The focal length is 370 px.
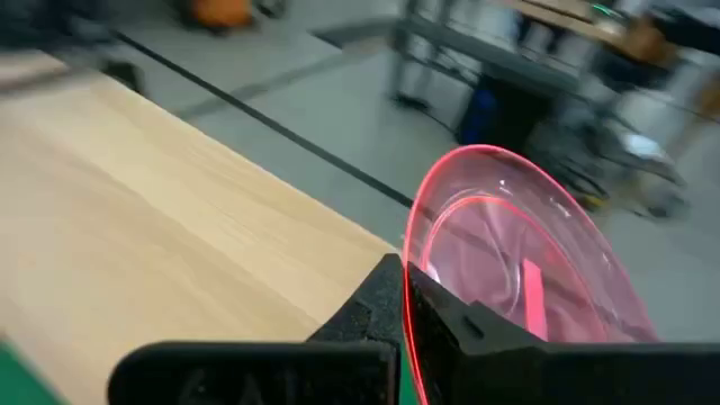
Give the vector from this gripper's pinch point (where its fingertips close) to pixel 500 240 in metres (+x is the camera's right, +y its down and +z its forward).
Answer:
(0.047, -0.003, 0.041)

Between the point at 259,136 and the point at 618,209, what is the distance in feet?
6.580

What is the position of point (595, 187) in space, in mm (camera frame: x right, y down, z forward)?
(1360, -93, 2101)

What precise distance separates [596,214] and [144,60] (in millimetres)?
2778

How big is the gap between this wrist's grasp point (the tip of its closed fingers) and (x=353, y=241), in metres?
0.167

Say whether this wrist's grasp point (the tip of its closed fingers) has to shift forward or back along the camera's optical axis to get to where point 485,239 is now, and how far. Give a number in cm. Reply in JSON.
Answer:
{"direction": "forward", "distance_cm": 3.9}

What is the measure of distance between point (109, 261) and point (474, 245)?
21.2 centimetres

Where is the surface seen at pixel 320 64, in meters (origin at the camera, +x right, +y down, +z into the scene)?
(-0.308, -1.033, 2.711)

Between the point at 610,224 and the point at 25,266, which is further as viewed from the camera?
the point at 610,224

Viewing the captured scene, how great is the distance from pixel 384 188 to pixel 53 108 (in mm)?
1585

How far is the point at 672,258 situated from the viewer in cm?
180.2

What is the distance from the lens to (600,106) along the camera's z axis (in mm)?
2341

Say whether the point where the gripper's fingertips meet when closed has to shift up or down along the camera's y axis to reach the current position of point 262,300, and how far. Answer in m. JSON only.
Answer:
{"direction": "down", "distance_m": 0.042}

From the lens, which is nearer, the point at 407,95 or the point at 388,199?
the point at 388,199

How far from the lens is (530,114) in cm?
204.4

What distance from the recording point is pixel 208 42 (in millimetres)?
2591

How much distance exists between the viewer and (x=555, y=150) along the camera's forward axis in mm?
2313

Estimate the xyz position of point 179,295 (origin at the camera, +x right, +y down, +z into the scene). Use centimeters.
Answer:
(-10.8, 5.5, 21.6)

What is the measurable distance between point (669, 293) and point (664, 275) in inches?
4.25

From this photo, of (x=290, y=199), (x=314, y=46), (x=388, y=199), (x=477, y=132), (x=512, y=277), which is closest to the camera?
(x=512, y=277)

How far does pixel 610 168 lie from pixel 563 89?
70.6 cm

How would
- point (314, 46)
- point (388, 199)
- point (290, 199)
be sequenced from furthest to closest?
1. point (314, 46)
2. point (388, 199)
3. point (290, 199)

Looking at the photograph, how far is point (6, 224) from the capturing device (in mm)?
221

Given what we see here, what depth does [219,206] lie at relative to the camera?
0.896ft

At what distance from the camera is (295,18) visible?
327.5cm

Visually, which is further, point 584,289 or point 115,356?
point 115,356

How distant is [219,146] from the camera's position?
1.030ft
